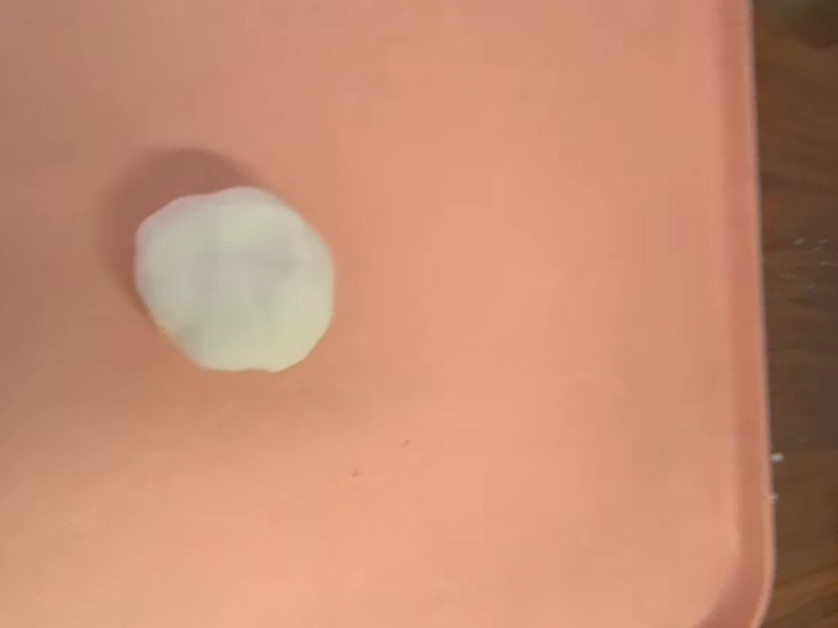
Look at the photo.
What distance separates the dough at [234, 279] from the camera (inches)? approx. 7.3 in
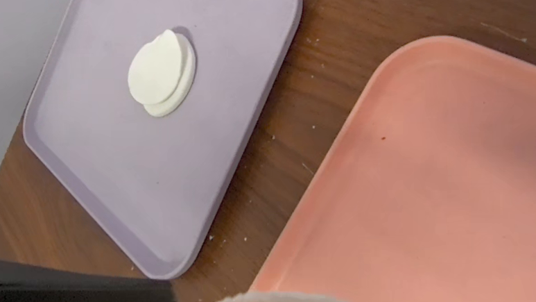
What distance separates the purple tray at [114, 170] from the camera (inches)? approx. 16.0 in
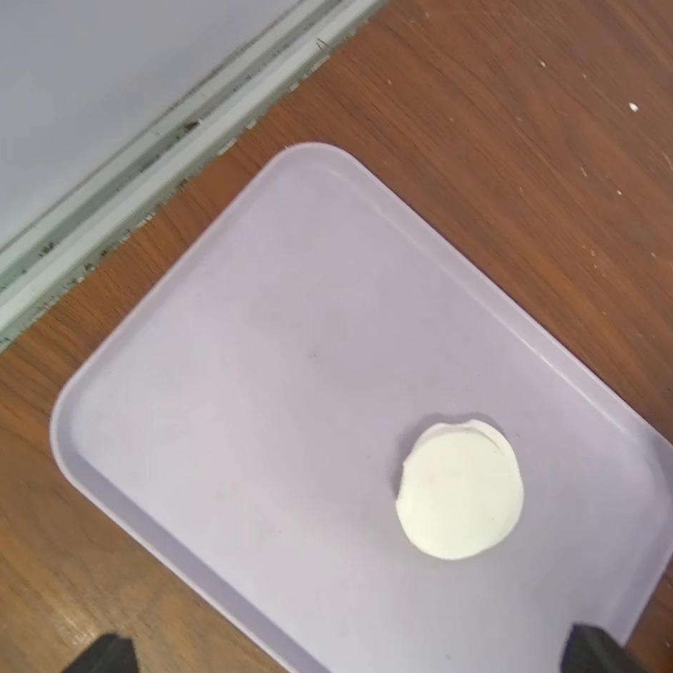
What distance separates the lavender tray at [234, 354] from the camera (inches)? approx. 10.6 in
